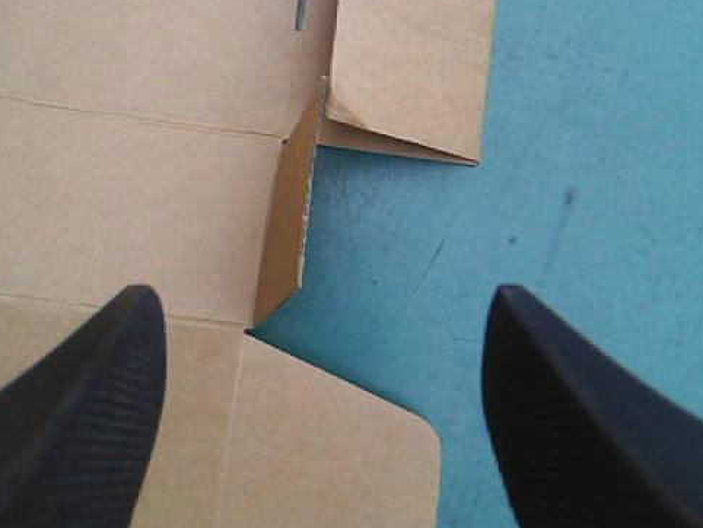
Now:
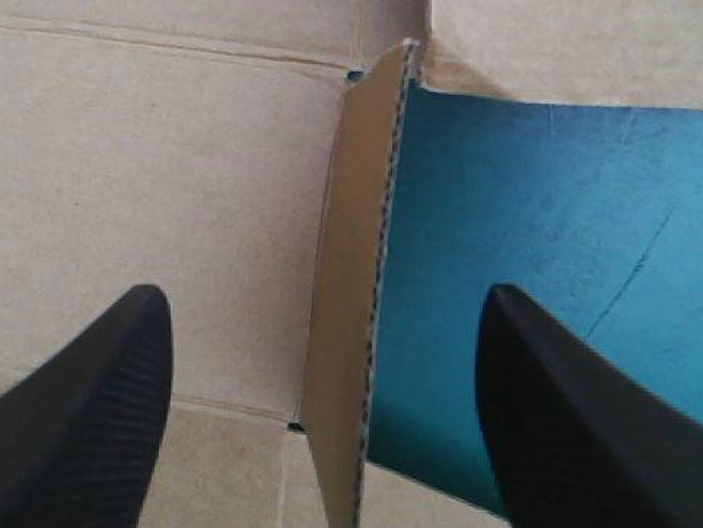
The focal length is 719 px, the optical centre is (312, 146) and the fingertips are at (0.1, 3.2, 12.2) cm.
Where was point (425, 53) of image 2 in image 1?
[328, 98]
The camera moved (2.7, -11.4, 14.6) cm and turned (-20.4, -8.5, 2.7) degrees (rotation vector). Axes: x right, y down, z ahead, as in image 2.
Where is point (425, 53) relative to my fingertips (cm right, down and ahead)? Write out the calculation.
In image 1: (328, 98)
Lens distortion: small
Without the rotation = (328, 98) rotated by (20.4, 8.5, -2.7) degrees = (435, -184)
Shift in y = -184 − 53 = -237 px
Pixels from centre = -184 − 146 = -330 px
Depth = (focal length × move down − pixels from centre × move ahead) ÷ shift = (719 × (-11.4) − (-330) × 14.6) ÷ (-237) = (-8196.6 − (-4818)) ÷ (-237) = -3378.6 ÷ (-237) = 14.3 cm
Right of the camera = (x − centre x) × depth ÷ focal length = (425 − 312) × 14.3 ÷ 719 = 2.2 cm
Down from the camera = (y − centre y) × depth ÷ focal length = (53 − 146) × 14.3 ÷ 719 = -1.8 cm
Offset = (right, down, depth) − fingertips = (2.2, -1.8, 14.3) − (0.1, 3.2, 12.2) = (2.1, -5.0, 2.1) cm
Between the fingers? no
